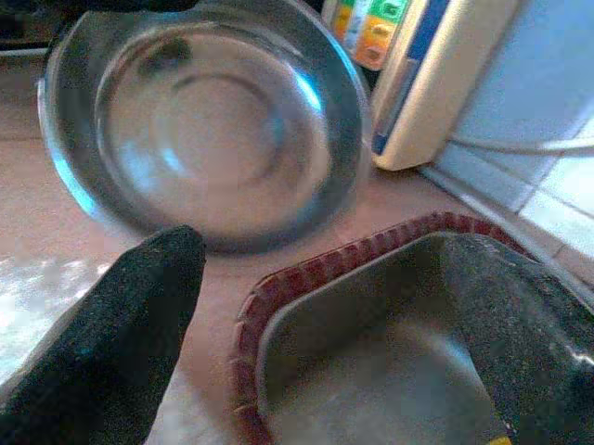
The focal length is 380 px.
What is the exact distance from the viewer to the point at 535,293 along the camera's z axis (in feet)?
0.222

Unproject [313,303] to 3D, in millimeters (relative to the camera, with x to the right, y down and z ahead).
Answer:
(12, 59, 249)

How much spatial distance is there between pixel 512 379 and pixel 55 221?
227 mm

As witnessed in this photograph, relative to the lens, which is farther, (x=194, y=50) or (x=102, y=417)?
(x=194, y=50)

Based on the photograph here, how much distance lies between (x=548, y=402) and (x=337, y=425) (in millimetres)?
290

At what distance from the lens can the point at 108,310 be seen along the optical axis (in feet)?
0.199

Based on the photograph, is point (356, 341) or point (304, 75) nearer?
point (304, 75)

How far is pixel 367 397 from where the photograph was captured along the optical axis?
340 mm

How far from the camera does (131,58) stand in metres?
0.153

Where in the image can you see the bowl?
[213,121]

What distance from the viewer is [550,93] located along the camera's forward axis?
0.382 meters

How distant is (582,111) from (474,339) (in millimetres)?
399

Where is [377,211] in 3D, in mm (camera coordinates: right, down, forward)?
(73, -4, 333)

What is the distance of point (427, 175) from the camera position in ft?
1.399

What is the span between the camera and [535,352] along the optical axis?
0.065 meters

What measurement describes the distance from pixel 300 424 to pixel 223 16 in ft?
0.975

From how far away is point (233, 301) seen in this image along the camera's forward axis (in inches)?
7.89

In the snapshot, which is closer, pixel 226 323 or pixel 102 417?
pixel 102 417
